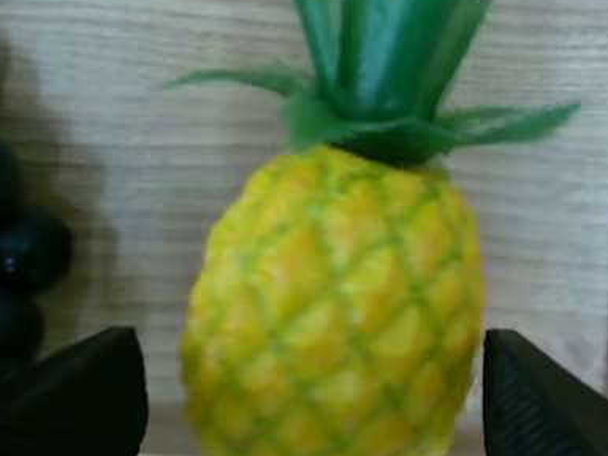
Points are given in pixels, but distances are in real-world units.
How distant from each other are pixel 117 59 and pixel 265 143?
0.043 metres

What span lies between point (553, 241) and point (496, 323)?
0.026m

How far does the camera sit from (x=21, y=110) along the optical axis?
0.533 feet

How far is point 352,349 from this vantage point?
0.337ft

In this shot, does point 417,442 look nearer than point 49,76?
Yes

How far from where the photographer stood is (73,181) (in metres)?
0.163

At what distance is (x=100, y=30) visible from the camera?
0.520 feet

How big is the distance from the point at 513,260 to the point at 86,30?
0.123m

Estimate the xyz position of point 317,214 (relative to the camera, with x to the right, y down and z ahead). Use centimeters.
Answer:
(0.2, -0.2, 10.1)

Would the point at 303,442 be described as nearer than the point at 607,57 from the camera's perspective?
Yes

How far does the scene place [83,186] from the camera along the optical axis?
0.534 ft

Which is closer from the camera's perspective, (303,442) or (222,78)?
(303,442)

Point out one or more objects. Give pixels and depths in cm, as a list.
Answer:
- bumpy pineapple (333,307): 10.3 cm
- wooden tray (79,8): 15.8 cm

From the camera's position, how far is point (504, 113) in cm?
13.9

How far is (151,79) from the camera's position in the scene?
0.158m

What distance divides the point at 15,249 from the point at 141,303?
0.033 meters

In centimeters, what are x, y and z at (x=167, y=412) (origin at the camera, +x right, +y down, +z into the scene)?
(-3.4, 4.7, 16.6)

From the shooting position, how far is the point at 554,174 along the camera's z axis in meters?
0.149
